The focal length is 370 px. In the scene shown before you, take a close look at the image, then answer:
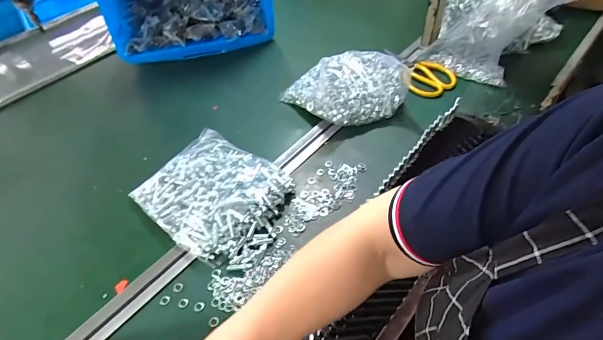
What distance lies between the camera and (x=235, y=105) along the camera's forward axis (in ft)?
2.616

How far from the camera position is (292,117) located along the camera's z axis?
75.9cm

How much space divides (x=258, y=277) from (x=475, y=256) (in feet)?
1.040

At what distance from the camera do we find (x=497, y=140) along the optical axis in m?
0.291

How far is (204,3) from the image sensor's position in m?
0.921

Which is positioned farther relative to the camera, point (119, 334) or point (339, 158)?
point (339, 158)

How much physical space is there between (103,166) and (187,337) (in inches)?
20.25

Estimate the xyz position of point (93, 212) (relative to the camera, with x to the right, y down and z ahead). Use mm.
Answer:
(-345, 71, 612)

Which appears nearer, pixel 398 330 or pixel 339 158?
pixel 398 330

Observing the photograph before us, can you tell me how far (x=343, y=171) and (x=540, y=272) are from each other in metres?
0.430

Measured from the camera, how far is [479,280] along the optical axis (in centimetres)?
26.5

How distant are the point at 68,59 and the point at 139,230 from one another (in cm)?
67.8

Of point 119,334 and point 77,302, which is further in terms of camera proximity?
point 77,302

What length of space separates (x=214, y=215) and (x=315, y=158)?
0.682ft

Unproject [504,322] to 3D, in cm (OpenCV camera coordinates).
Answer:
(12.7, 9.5, 23.0)

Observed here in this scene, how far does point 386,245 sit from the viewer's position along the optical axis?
347 millimetres

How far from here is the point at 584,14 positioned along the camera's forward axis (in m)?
0.939

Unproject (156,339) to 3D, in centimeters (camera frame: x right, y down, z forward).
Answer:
(-18.8, 22.0, 47.9)

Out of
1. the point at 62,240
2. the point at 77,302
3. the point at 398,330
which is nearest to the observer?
the point at 398,330

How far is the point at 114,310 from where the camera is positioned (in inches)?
19.83

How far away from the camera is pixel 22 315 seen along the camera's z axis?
528 millimetres

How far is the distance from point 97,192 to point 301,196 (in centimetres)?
35.1

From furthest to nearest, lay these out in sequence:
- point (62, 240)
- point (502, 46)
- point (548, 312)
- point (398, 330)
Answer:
point (502, 46) → point (62, 240) → point (398, 330) → point (548, 312)
